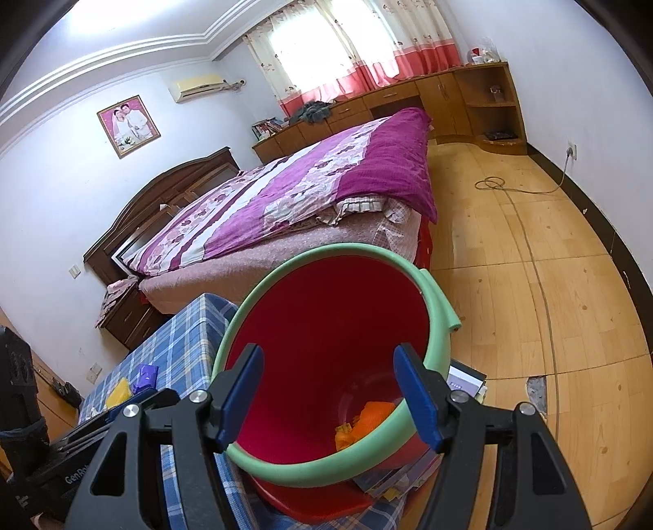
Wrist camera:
farther-by pixel [209, 199] vs pixel [332, 491] (centimeters) ... 179
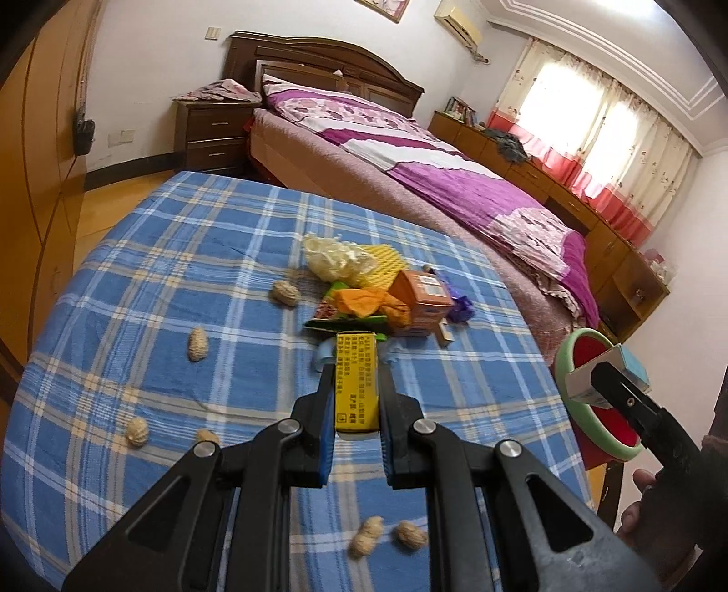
farther-by pixel [431, 118] vs pixel [264, 309] (centimeters) ... 268
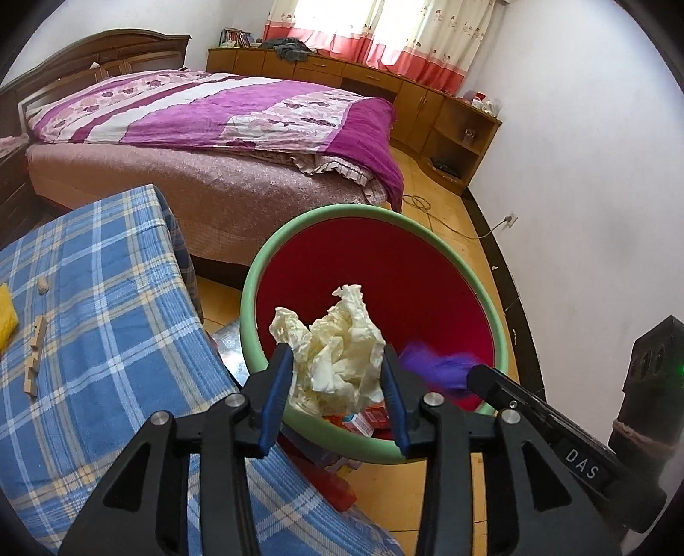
farther-by pixel [432, 200] vs pixel [544, 183] (centimeters) ... 79
